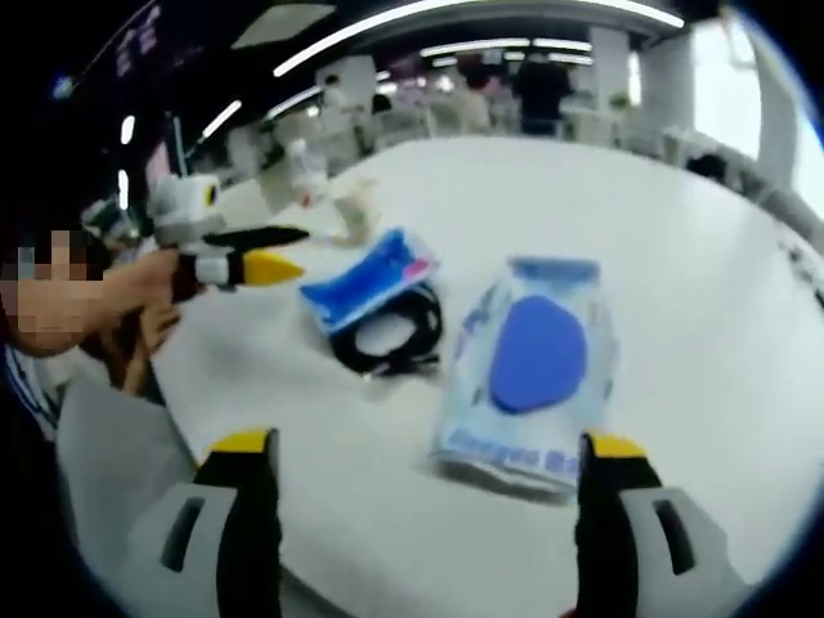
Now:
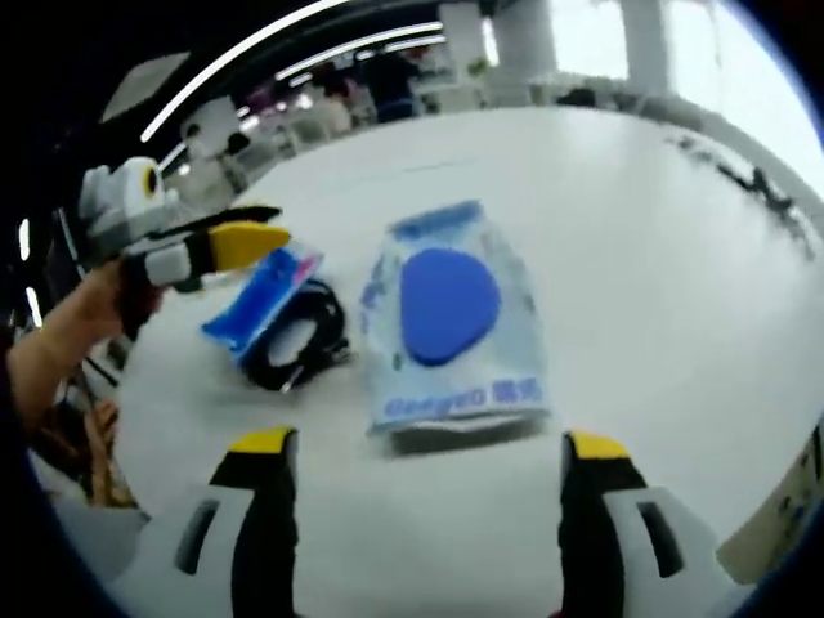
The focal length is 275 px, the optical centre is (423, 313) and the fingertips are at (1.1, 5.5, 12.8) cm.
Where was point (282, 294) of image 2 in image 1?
[389, 286]
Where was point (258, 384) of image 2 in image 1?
[343, 363]
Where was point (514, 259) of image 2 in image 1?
[612, 339]
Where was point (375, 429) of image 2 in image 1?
[436, 452]
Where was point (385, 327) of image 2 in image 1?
[477, 358]
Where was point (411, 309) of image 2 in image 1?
[505, 351]
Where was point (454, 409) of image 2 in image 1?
[508, 461]
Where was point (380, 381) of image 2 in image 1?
[455, 408]
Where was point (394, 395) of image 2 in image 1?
[462, 427]
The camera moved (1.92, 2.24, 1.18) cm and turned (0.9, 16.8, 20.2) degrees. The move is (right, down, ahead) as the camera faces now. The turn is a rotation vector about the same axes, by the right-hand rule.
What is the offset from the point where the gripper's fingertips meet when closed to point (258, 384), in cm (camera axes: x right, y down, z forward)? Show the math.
In image 1: (343, 363)
Lens distortion: too large to triangulate
Depth ≈ 20.2 cm
Right of the camera ≈ -14.3 cm
Down from the camera ≈ 6.1 cm
From the fingertips = (right, down, depth) − fingertips = (-14.3, 6.1, 20.2) − (1.1, 5.5, 12.8) = (-15.4, 0.6, 7.4) cm
Between the fingers? no
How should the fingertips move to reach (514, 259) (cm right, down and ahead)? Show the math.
In image 1: (612, 339)
Lens distortion: too large to triangulate
Depth ≈ 20.7 cm
Right of the camera ≈ 7.2 cm
Down from the camera ≈ -4.3 cm
From the fingertips = (right, down, depth) − fingertips = (7.2, -4.3, 20.7) − (1.1, 5.5, 12.8) = (6.1, -9.8, 7.9) cm
Between the fingers? no
